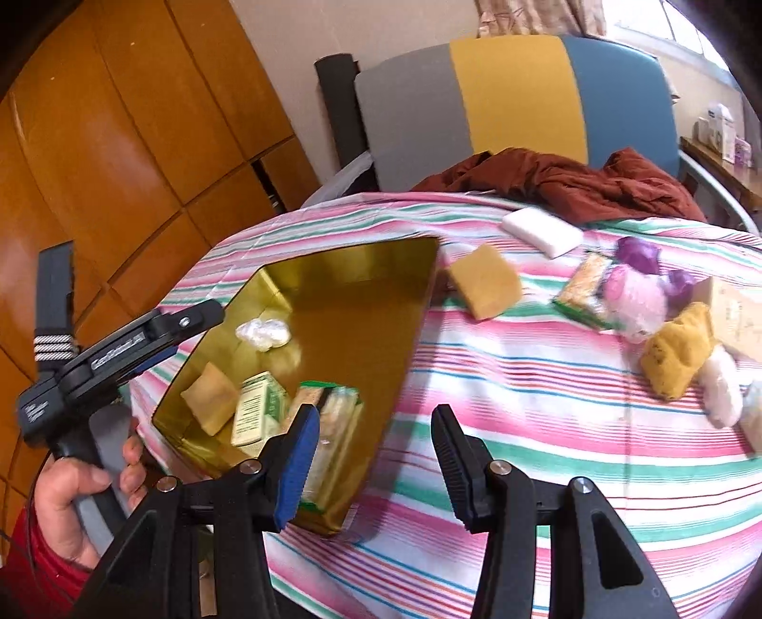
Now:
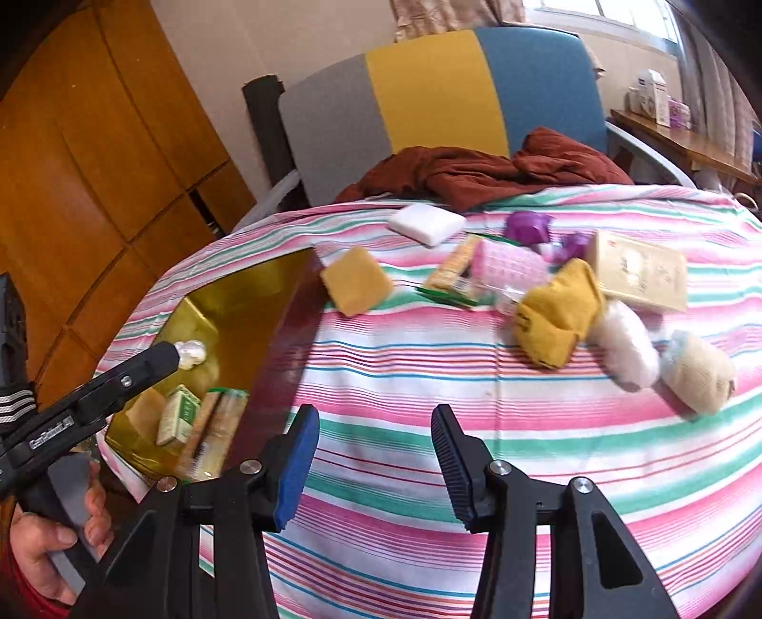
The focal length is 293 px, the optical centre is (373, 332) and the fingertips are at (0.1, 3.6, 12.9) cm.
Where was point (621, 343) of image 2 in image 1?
[719, 384]
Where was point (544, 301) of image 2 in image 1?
[678, 337]
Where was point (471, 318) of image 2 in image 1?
[600, 340]
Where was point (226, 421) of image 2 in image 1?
[334, 424]
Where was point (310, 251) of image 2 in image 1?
[435, 240]
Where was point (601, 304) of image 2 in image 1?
[713, 347]
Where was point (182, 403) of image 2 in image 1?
[267, 395]
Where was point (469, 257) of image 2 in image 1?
[600, 277]
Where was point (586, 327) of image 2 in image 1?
[700, 366]
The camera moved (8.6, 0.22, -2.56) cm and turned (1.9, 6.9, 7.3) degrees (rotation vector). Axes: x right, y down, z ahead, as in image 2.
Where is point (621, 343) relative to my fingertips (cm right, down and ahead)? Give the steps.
In image 1: (719, 384)
Lens distortion: too large to triangulate
Estimated depth ≈ 15.4 cm
Right of the camera ≈ 17.8 cm
Down from the camera ≈ 0.8 cm
Offset = (right, down, depth) - fingertips = (17.8, 0.8, 15.4) - (0.1, 3.6, 12.9) = (17.7, -2.8, 2.5) cm
Between the fingers? no
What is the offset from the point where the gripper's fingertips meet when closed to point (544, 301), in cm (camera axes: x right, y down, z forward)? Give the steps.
In image 1: (678, 337)
Lens distortion: too large to triangulate
Estimated depth ≈ 17.3 cm
Right of the camera ≈ 11.5 cm
Down from the camera ≈ -2.1 cm
Offset = (right, down, depth) - fingertips = (11.5, -2.1, 17.3) - (0.1, 3.6, 12.9) = (11.4, -5.7, 4.4) cm
Between the fingers? no
